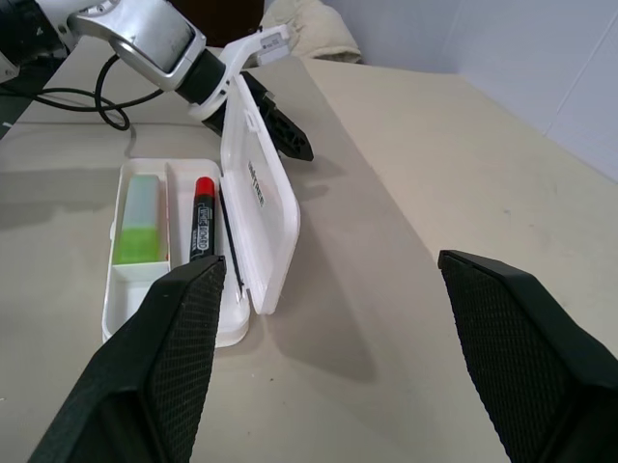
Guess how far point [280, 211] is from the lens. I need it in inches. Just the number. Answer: 7.4
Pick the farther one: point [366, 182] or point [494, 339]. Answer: point [366, 182]
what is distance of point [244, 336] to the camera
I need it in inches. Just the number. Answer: 9.6
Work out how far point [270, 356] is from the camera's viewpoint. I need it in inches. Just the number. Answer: 9.3
